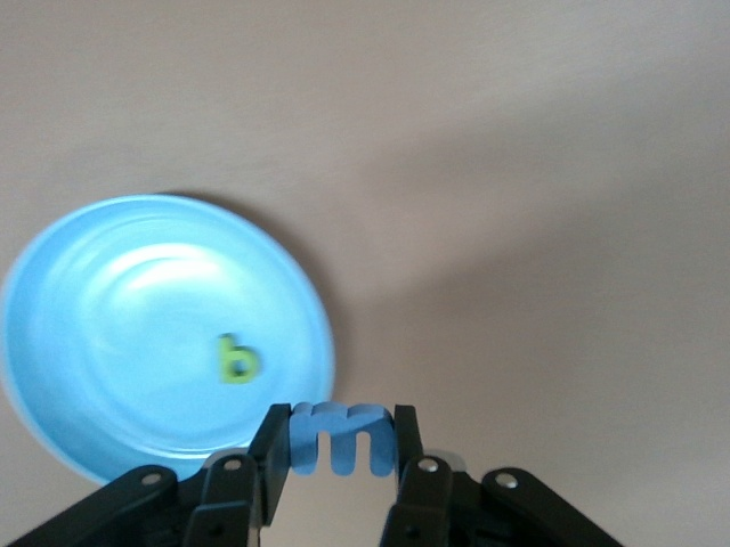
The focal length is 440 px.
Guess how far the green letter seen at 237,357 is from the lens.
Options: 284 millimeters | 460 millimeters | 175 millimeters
284 millimeters

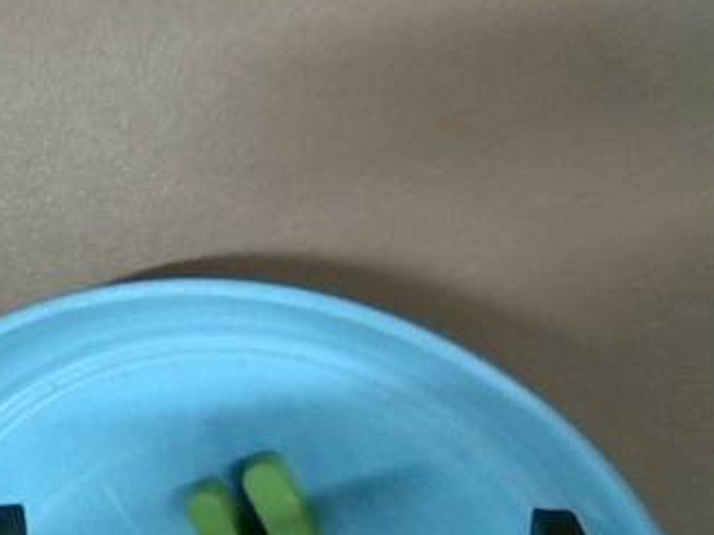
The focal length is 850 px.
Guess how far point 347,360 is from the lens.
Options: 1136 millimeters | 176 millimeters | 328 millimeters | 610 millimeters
176 millimeters

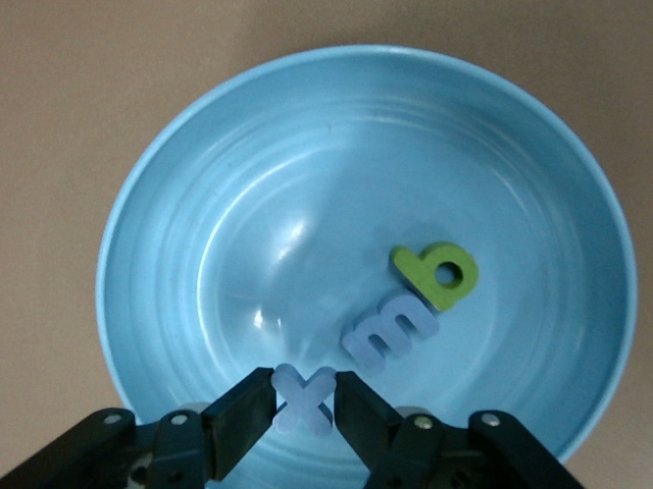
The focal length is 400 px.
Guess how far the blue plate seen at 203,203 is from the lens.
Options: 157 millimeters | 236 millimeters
157 millimeters

